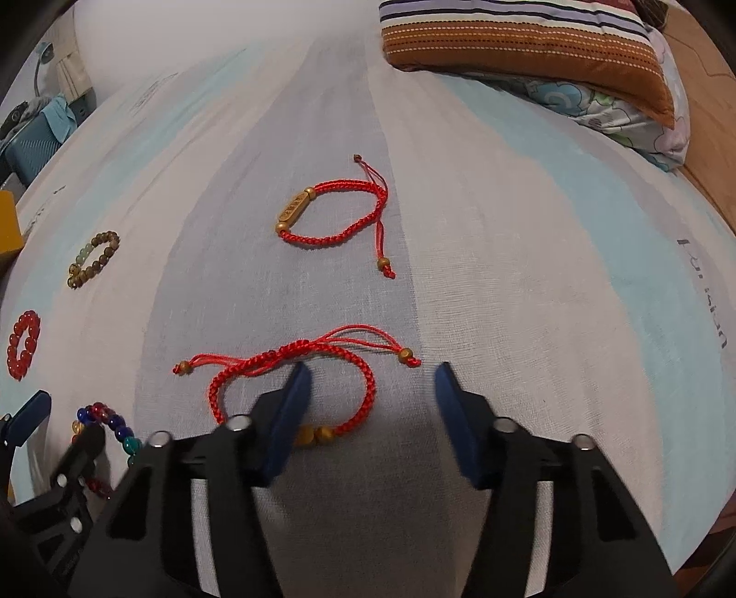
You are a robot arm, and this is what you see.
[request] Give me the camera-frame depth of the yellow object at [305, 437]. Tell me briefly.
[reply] That's 9.8 centimeters.
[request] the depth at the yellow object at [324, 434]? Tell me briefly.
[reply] The camera is 9.8 centimeters from the yellow object at [324, 434].
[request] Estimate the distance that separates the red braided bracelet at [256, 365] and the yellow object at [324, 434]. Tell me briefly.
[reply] 4.2 centimeters or so.
